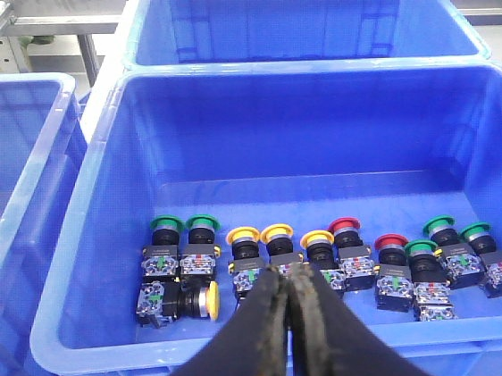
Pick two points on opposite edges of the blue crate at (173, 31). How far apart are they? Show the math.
Real span ≈ 42.6 cm
Edges: (130, 34), (477, 34)
Span in the image = 477 − 130 = 347 px
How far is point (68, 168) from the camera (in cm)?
40.5
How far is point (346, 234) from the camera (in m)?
0.49
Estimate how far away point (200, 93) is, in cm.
48.2
